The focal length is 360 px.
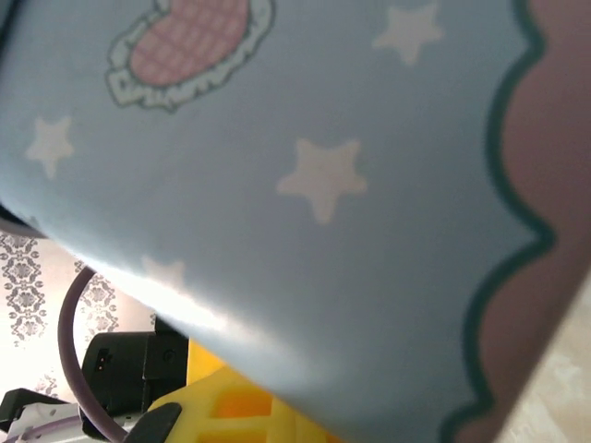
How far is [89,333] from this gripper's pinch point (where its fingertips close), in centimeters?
77.4

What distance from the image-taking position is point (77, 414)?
0.33 meters

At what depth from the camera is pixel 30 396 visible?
0.35 meters

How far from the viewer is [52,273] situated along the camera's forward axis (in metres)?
0.70

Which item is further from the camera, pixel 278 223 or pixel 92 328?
pixel 92 328

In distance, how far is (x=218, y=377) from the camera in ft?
0.24

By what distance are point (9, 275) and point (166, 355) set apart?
70.6 cm

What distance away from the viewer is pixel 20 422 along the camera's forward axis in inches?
12.95

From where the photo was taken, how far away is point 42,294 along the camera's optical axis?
2.290 feet

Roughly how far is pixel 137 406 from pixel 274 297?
216 millimetres

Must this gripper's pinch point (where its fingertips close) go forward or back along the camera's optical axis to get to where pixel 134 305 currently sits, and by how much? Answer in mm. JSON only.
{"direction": "forward", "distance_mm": 638}

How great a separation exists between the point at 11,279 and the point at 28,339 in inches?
4.83

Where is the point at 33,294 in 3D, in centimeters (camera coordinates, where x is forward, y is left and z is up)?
(69.4, 50.6, -13.4)

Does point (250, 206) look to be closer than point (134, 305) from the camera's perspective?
Yes

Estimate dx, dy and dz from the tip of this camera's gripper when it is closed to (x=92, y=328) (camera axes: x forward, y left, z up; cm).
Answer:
(62.8, 40.7, -17.1)

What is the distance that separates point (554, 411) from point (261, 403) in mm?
169

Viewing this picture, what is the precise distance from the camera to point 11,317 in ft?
2.26

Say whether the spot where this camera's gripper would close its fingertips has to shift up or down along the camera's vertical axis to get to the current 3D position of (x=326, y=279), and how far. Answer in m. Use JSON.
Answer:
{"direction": "up", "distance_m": 0.028}

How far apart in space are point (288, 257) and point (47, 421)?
0.40m

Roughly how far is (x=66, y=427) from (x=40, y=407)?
0.05m

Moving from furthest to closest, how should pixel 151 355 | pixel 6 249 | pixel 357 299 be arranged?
pixel 6 249, pixel 151 355, pixel 357 299

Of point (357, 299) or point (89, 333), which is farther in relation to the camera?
point (89, 333)

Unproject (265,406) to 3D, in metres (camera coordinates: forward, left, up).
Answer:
(0.071, 0.006, -0.036)

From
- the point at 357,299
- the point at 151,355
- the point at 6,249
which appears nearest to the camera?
the point at 357,299

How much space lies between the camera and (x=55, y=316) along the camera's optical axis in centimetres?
70.8

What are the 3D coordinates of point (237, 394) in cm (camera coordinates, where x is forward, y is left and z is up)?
(7.2, 1.2, -3.4)

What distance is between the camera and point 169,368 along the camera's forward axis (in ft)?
0.54
